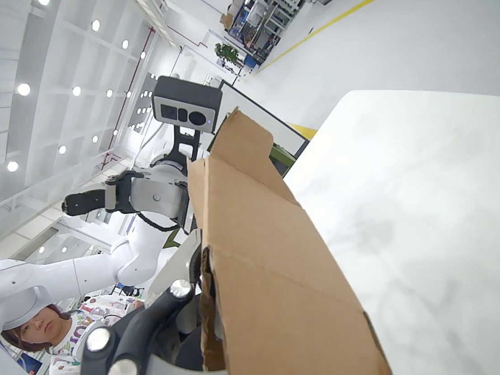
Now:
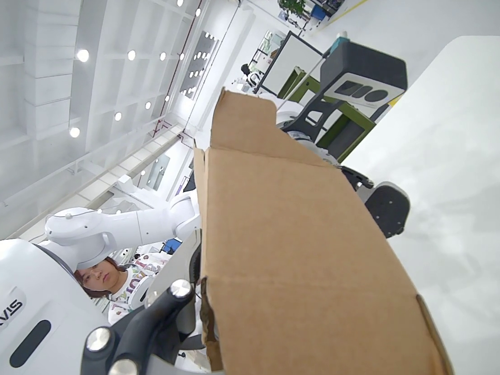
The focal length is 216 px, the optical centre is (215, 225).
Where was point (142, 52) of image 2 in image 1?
[88, 88]
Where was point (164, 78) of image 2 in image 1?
[111, 113]
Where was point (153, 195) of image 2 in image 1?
[104, 228]
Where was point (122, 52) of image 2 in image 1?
[66, 87]
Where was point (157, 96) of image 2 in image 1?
[104, 130]
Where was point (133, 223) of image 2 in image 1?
[69, 272]
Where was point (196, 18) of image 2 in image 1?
[141, 60]
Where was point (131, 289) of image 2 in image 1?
[76, 338]
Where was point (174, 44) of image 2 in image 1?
[120, 82]
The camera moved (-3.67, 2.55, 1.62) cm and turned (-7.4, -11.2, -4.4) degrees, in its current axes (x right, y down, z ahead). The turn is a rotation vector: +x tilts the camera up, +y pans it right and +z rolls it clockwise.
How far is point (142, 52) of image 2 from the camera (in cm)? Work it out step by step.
Same point in image 1: (88, 88)
Lens distortion: too large to triangulate
Estimated depth ≈ 492.9 cm
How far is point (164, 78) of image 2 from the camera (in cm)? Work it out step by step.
Same point in image 1: (111, 113)
Lens distortion: small
Without the rotation = (111, 113) rotated by (7.4, 11.2, 4.4) degrees = (163, 78)
Shift in x = 163 − 164 = -1 px, too small to triangulate
Estimated depth ≈ 614.9 cm
